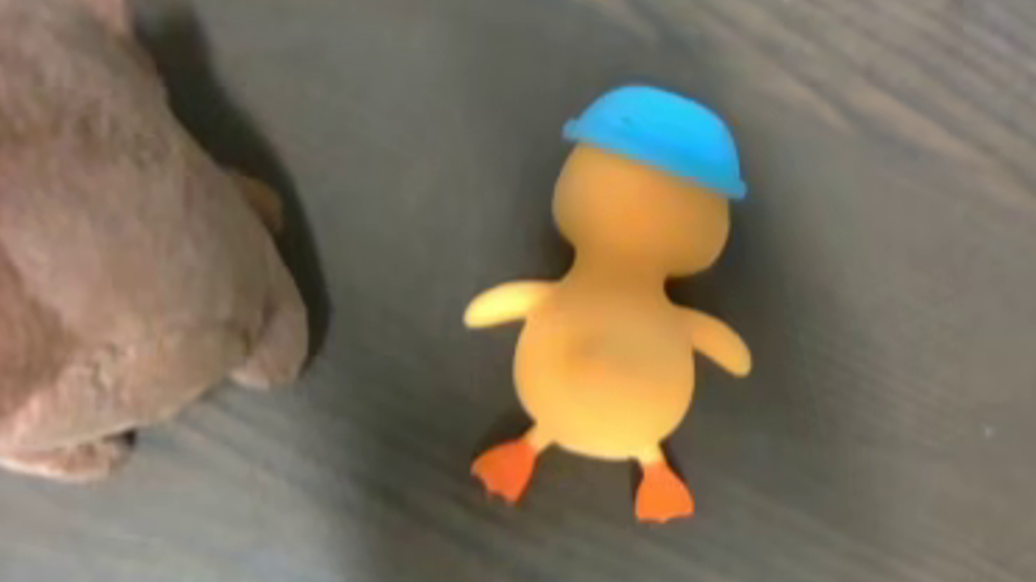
If someone subtracted the length of the blue cap located at x=639, y=121 from the length of the brown plush and got a positive number, did they make an error? Answer: No
If the brown plush stays put and the blue cap located at x=639, y=121 is nudged so they separate, which way is the blue cap located at x=639, y=121 nudged, left or right, as the camera sees it? Answer: Right
Turn this photo 90° to the right: does the blue cap located at x=639, y=121 end up above or below the brown plush? Answer: Below
If a robot planned a grasp for the blue cap located at x=639, y=121 assuming it was the size of the brown plush, would it overestimate or underestimate the object's width? Answer: Overestimate
